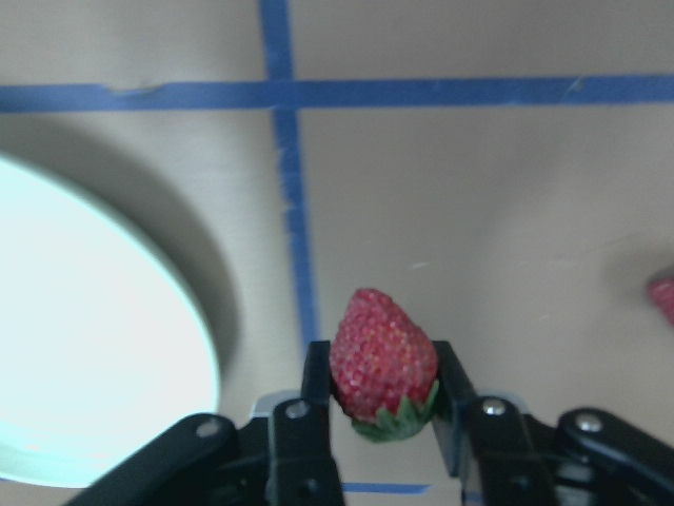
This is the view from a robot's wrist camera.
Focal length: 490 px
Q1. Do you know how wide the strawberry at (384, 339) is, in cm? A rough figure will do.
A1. 3

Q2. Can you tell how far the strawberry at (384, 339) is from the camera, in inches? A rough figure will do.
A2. 5

